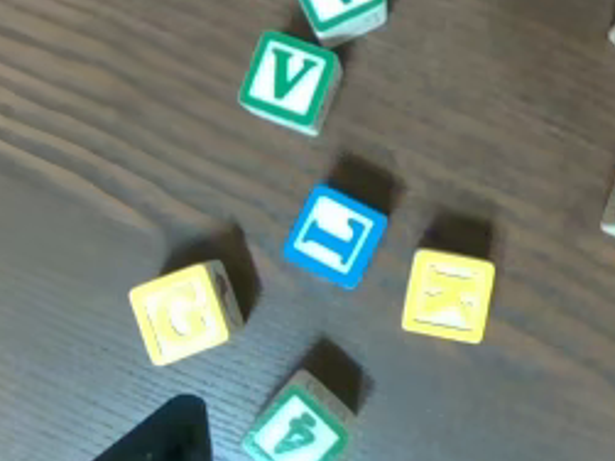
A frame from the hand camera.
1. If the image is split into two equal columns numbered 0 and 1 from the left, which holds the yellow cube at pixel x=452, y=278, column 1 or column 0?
column 1
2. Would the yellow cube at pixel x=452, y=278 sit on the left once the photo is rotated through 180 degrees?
yes
